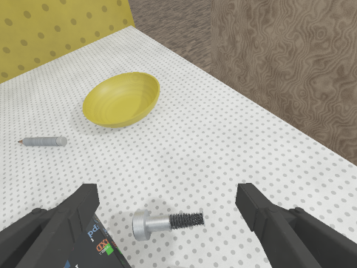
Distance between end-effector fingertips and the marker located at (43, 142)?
10.2 inches, roughly.

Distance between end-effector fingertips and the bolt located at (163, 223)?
2.0 inches, roughly.

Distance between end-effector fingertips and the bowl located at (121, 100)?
9.9 inches, roughly.

